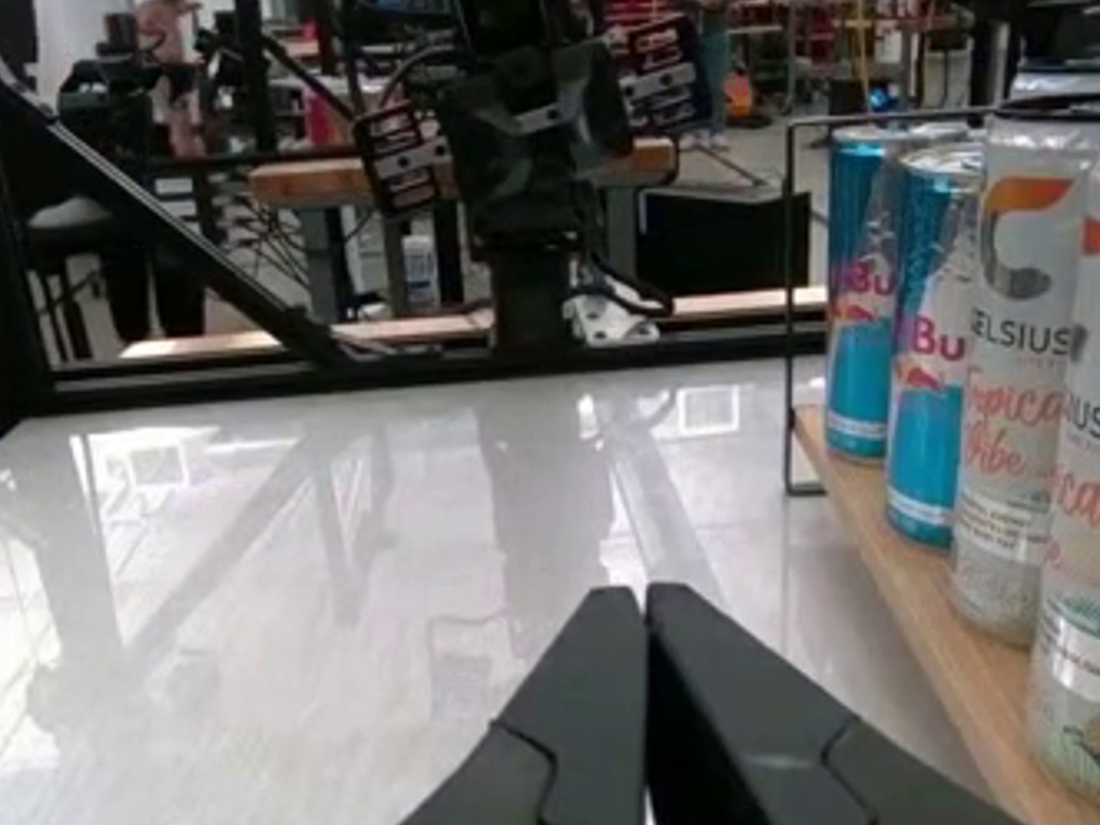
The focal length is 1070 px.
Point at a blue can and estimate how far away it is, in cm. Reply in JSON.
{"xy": [939, 173], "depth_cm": 33.8}
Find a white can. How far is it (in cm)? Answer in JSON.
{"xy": [1048, 130], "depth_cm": 27.7}
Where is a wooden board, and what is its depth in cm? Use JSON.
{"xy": [975, 667], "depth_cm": 31.4}
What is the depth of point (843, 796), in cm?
6.4
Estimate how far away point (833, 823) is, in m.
0.06
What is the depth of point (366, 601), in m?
0.47
